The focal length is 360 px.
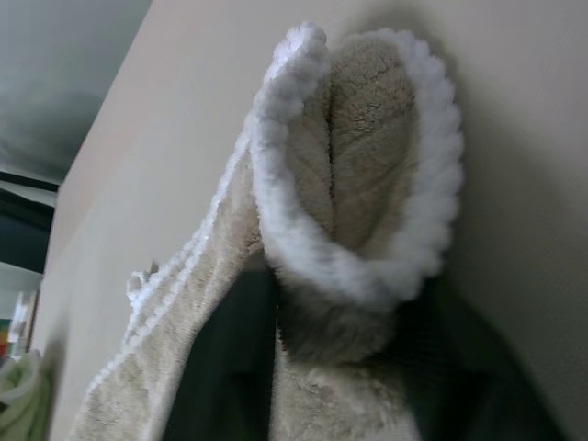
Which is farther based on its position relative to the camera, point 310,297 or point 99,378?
point 99,378

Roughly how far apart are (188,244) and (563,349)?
0.148 m

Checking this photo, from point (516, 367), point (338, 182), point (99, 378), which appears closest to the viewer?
point (516, 367)

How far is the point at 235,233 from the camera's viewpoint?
113 mm

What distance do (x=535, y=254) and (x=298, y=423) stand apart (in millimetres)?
69

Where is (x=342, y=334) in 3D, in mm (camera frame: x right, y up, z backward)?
(10, -22, -71)

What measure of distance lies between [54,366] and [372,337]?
475mm

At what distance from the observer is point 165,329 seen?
165 millimetres

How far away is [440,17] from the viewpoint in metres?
0.108

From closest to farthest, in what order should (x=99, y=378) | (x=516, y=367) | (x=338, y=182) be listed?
1. (x=516, y=367)
2. (x=338, y=182)
3. (x=99, y=378)

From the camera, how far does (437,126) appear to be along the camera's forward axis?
8.5 centimetres

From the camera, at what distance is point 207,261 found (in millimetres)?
138

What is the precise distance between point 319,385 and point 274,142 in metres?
0.058

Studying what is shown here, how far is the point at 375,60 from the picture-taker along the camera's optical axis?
0.101 m

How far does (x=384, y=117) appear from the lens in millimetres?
94

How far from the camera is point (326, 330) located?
72 mm

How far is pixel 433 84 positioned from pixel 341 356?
0.069 meters

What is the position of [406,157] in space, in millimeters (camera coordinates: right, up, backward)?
(28, 15, -86)

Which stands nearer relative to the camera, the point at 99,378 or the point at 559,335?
the point at 559,335

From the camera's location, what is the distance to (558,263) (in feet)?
0.246

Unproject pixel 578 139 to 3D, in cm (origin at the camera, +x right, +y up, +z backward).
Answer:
(6.2, 1.7, -7.7)

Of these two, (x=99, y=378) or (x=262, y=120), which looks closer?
(x=262, y=120)

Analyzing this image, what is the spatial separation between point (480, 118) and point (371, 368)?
2.61 inches
